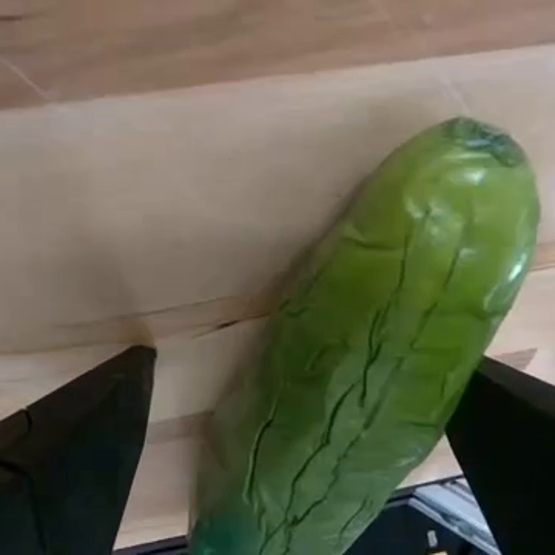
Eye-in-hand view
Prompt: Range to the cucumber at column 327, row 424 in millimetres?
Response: about 89 mm

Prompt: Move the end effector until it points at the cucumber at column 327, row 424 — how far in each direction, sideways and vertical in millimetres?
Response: right 3 mm, down 0 mm

